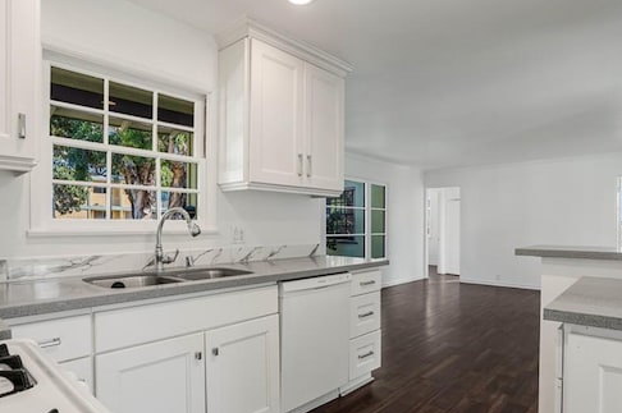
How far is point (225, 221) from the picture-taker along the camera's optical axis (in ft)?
8.66

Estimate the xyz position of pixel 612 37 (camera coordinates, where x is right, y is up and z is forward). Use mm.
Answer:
(1924, 1075, 2509)

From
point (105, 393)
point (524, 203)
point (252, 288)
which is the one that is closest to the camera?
point (105, 393)

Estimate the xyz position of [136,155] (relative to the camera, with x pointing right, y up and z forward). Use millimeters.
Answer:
(-1019, 297, 2322)

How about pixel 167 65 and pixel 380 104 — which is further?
pixel 380 104

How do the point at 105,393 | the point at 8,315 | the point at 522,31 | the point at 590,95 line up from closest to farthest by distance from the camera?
the point at 8,315, the point at 105,393, the point at 522,31, the point at 590,95

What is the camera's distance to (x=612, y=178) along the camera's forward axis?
6092 mm

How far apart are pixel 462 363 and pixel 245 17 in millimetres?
3100

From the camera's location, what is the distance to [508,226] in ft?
23.2

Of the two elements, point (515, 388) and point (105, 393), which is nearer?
point (105, 393)

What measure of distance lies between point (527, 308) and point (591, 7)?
422 centimetres

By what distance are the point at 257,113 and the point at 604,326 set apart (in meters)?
2.01

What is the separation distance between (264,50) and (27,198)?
4.98 ft

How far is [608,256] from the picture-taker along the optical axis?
185 cm

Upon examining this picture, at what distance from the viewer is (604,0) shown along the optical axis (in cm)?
210

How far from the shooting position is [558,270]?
6.74ft

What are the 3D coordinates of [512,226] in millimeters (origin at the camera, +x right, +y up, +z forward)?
(3644, -375, 7016)

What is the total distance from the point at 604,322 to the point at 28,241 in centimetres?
229

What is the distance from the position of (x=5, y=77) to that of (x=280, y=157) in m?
1.45

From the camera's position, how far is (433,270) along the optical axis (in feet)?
31.3

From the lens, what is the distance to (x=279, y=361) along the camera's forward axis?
216 cm

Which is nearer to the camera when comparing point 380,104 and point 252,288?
point 252,288

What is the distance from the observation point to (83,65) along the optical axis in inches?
82.8
